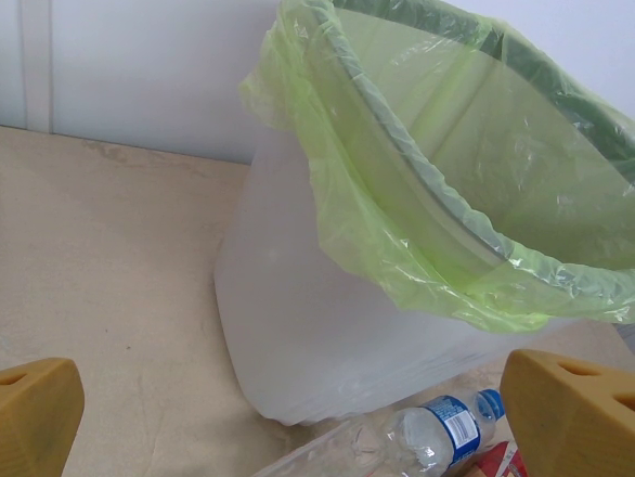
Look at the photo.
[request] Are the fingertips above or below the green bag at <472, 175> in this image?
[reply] below
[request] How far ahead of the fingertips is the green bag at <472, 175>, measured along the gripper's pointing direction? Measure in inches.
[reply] 12.0
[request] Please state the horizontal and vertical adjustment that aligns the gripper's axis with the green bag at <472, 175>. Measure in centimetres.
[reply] 17.4 right, then 6.5 down
